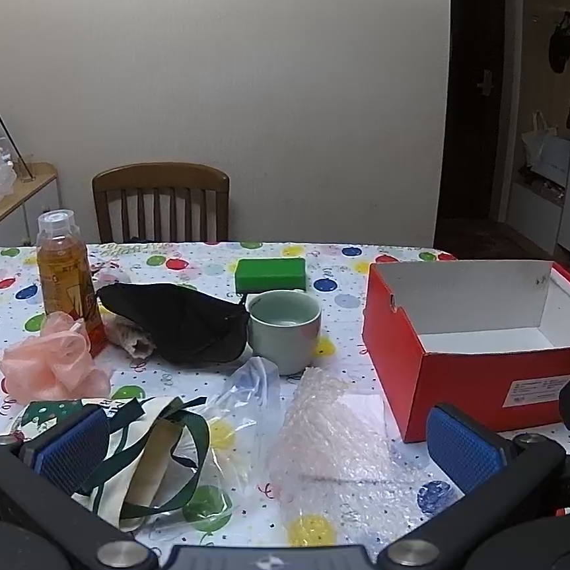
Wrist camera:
Input: If this camera image were flipped horizontally twice, which side of the green sponge would the tea bottle @ (66, 273) be on: left or right?
Output: Left
Input: Which side of the frame, right or left, would you cut away to lose the green sponge while keeping the tea bottle @ (66, 273)?
Output: Right
